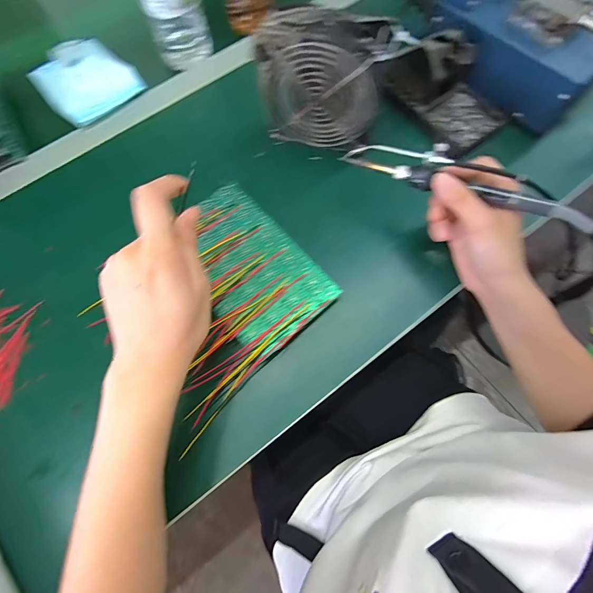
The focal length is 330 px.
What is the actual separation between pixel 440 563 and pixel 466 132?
0.41m

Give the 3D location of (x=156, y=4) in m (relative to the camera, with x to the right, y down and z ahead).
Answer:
(-0.161, -0.336, 0.385)

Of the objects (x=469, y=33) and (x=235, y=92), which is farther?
(x=235, y=92)

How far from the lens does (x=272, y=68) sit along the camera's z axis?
12.59 inches

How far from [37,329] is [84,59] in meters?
0.33

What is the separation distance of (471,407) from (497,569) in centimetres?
22.8

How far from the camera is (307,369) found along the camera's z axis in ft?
1.13

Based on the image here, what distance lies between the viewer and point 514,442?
305 millimetres

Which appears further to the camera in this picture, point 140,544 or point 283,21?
point 283,21

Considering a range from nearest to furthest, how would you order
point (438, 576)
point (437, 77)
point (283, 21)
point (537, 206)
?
point (438, 576)
point (537, 206)
point (283, 21)
point (437, 77)

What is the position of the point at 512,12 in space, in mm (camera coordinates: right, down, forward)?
(226, -298, 351)

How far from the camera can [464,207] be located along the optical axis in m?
0.28

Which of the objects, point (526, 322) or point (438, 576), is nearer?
point (438, 576)

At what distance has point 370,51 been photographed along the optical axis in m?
0.28

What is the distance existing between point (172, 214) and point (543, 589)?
0.970ft

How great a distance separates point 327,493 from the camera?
391 millimetres

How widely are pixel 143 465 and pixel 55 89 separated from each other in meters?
0.44

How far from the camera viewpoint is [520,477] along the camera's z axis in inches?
9.36

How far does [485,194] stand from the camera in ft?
0.92

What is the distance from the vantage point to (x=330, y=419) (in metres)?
0.41

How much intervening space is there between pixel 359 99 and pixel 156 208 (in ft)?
0.81

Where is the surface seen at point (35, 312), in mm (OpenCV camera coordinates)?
(-264, 16, 339)

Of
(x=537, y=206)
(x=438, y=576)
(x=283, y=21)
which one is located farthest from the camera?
(x=283, y=21)
